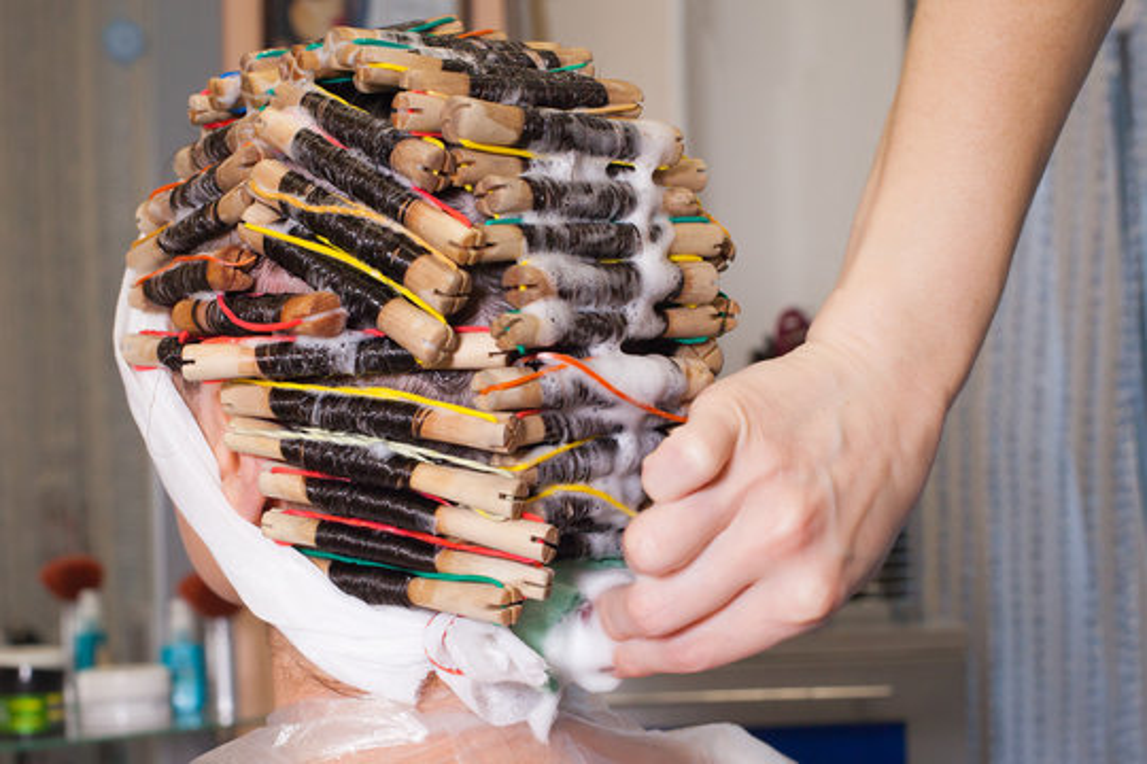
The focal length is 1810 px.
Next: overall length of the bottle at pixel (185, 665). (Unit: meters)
~0.12 metres
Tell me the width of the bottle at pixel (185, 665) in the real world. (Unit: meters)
~0.04 metres
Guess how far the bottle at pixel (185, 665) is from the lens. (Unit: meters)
~1.75 metres
